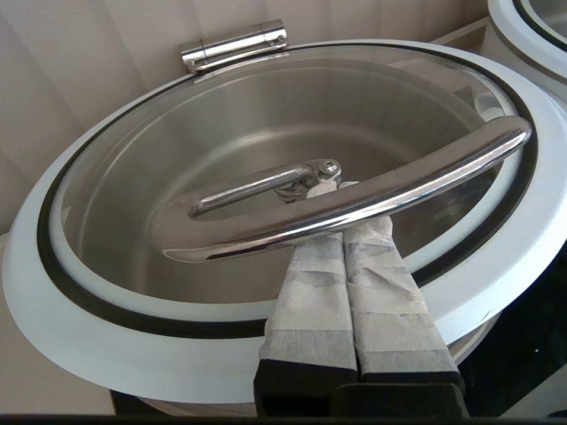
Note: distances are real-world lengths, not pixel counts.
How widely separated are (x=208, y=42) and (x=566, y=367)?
45.4 cm

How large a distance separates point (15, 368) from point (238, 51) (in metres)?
0.368

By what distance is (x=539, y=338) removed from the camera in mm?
307

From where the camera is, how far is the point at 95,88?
41.2 centimetres

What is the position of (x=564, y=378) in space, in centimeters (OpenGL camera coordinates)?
(21.9, -12.9, -28.6)

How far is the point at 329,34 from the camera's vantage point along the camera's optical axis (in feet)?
1.598

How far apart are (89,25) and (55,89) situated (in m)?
0.073

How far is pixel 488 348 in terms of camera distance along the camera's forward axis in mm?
305

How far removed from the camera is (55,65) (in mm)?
386

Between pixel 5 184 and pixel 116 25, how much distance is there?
0.209 metres

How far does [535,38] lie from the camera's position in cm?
34.7

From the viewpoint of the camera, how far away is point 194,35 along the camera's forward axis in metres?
0.420

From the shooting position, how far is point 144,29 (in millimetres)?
397

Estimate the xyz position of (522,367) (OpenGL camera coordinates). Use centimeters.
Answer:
(19.0, -12.3, -29.4)

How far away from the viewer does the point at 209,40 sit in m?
0.429

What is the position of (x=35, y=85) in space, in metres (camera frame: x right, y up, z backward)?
(-0.239, 0.122, -0.389)

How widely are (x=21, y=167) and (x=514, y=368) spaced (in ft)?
1.676

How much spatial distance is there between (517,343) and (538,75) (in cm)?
23.6
